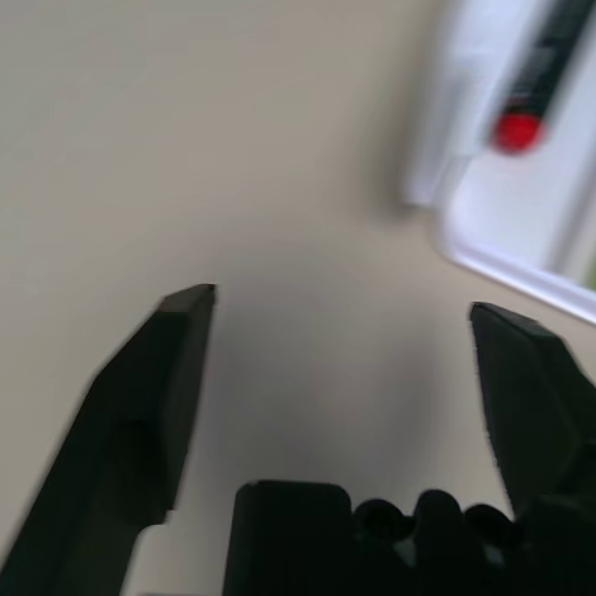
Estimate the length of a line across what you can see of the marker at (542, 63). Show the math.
True size ≈ 1.5 cm
Edge pixels: (527, 57), (563, 73)
Size in the image = √((563 − 527)² + (73 − 57)²) = 39 px
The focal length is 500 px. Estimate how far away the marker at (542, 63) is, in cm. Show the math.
Depth = focal length × true size / size in the image = 500 × 1.5 / 39 = 19.2 cm
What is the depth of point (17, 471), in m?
0.18
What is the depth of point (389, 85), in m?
0.21
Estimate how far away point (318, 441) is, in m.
0.17
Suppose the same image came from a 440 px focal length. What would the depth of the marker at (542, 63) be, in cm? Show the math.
Depth = focal length × true size / size in the image = 440 × 1.5 / 39 = 16.9 cm
